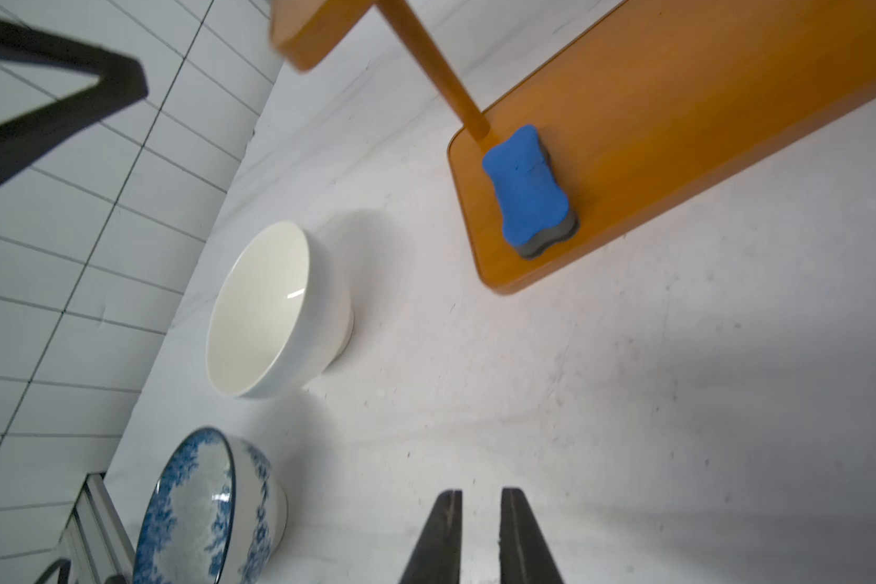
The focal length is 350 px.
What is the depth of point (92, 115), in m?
0.150
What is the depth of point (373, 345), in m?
0.265
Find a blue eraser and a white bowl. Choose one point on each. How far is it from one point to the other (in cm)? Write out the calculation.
Blue eraser: pixel (540, 221), depth ≈ 18.4 cm
White bowl: pixel (253, 354), depth ≈ 28.3 cm
Difference across the image ≈ 22.7 cm
Depth difference = 28.3 - 18.4 = 9.9 cm
Straight-line distance = √(difference across the image² + depth difference²) = √(22.7² + 9.9²) = 24.8 cm
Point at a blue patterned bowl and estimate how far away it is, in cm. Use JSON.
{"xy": [215, 520], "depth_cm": 26.9}
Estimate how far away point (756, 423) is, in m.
0.137
